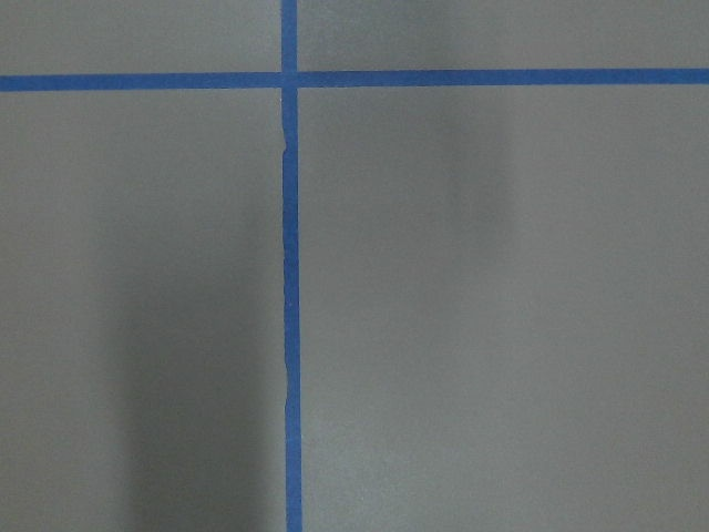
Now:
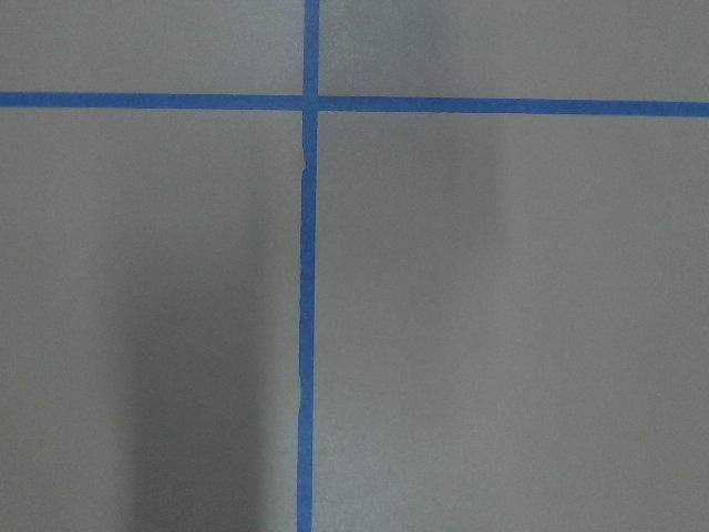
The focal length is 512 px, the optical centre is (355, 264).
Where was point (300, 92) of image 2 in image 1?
[279, 68]
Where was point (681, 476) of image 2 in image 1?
[686, 462]
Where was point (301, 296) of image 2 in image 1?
[285, 283]
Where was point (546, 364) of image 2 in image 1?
[543, 348]
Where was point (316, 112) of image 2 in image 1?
[295, 89]
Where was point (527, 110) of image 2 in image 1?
[520, 81]
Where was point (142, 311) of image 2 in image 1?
[121, 302]
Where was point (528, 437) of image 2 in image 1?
[525, 424]
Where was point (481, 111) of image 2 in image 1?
[471, 83]
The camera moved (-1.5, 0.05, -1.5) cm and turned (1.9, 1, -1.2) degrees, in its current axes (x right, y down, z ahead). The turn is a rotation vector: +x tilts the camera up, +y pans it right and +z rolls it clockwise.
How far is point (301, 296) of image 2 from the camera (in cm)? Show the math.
In image 1: (285, 283)
Lens distortion: small
Corrected for the turn = (285, 283) rotated by (-1.9, -1, 1.2) degrees = (275, 299)
Parallax in x = 275 - 301 = -26 px
Pixels from centre = 275 - 355 = -80 px
Depth = (focal length * move right - pixels from centre * move ahead) / parallax = (512 * (-1.5) - (-80) * (-1.5)) / (-26) = (-768 - 120) / (-26) = -888 / (-26) = 34.2 cm
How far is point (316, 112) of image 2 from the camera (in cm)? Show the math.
In image 1: (295, 89)
Lens distortion: small
Corrected for the turn = (295, 89) rotated by (-1.9, -1, 1.2) degrees = (290, 106)
Parallax in x = 290 - 316 = -26 px
Pixels from centre = 290 - 355 = -65 px
Depth = (focal length * move right - pixels from centre * move ahead) / parallax = (512 * (-1.5) - (-65) * (-1.5)) / (-26) = (-768 - 97.5) / (-26) = -865.5 / (-26) = 33.3 cm
